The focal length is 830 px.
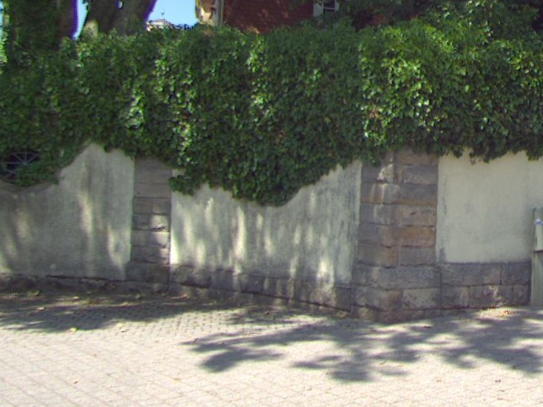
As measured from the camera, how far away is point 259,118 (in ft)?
33.2

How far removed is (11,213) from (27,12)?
3948mm

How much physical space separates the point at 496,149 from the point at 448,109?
2.89ft

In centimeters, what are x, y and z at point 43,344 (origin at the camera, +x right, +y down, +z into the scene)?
(-196, 120, 798)

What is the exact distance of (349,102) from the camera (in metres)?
8.66

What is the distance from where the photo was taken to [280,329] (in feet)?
27.1

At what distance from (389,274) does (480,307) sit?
1228 millimetres

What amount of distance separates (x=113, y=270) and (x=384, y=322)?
471 cm

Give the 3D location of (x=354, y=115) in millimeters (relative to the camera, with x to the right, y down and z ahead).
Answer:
(865, -887, 8650)

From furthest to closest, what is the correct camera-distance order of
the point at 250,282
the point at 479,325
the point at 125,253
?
the point at 125,253, the point at 250,282, the point at 479,325

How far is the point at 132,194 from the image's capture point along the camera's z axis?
11.8 metres

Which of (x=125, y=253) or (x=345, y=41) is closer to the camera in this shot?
(x=345, y=41)

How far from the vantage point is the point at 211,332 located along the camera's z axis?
27.0ft

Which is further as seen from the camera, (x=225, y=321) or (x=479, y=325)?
(x=225, y=321)

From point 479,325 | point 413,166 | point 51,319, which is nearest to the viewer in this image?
point 479,325

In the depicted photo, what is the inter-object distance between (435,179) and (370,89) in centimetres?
115

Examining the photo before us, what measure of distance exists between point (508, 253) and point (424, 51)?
7.92 ft

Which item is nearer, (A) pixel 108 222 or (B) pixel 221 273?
(B) pixel 221 273

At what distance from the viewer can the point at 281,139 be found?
9974 mm

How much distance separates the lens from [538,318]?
324 inches

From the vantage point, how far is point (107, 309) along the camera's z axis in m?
10.1

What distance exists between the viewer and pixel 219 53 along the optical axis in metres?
10.5

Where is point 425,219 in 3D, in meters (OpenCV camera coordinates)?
(1.62, 0.17, 8.59)
